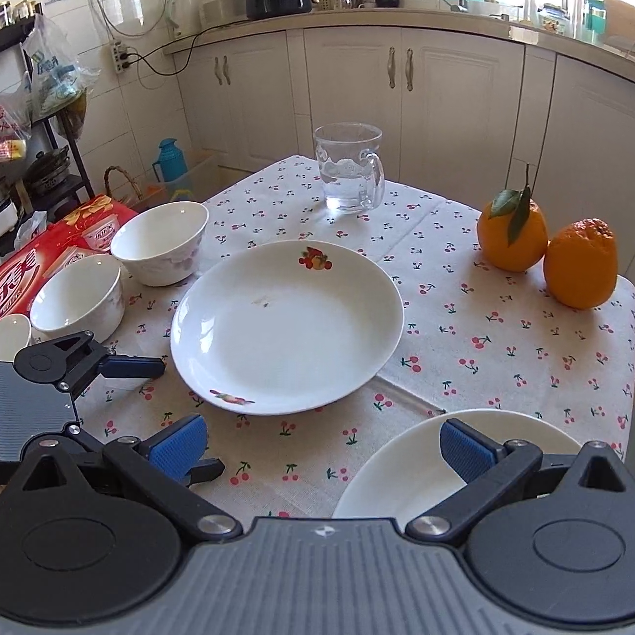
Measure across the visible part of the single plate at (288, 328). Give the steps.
Physical span ≈ 18.0 cm
Opposite edges: (172, 355), (400, 298)
Span in pixels = √((400 - 172)² + (355 - 298)²) = 235 px
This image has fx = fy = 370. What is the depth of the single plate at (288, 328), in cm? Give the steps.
Depth = focal length · physical span / span in pixels = 370 · 18.0 / 235 = 28.3 cm
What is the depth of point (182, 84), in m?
1.42
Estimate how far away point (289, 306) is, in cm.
32.5
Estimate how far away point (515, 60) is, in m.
0.65
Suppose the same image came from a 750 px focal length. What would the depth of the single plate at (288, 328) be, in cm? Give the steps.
Depth = focal length · physical span / span in pixels = 750 · 18.0 / 235 = 57.4 cm
